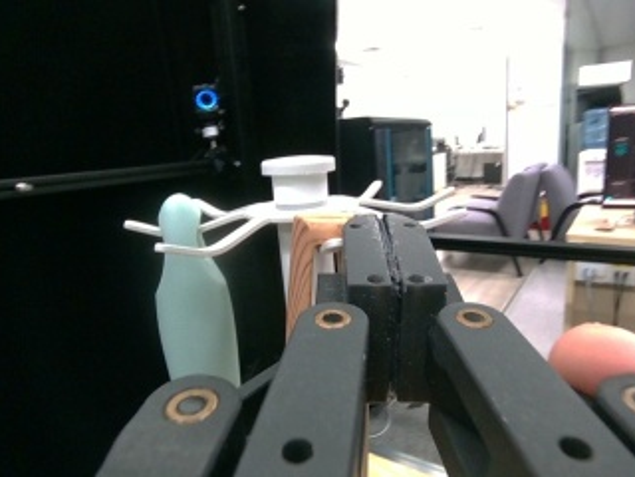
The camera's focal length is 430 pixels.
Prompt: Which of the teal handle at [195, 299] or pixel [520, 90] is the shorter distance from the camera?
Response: The nearer one is the teal handle at [195, 299].

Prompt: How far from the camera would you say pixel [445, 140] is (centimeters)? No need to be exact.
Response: About 480 centimeters from the camera.

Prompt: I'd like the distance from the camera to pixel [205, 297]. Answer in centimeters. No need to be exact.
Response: The camera is 14 centimeters from pixel [205, 297].

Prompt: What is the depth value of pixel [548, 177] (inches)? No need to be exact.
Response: Close to 118 inches.

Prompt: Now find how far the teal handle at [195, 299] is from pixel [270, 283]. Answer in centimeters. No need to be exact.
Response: Close to 134 centimeters.

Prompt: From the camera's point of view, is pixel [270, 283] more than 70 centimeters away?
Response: yep

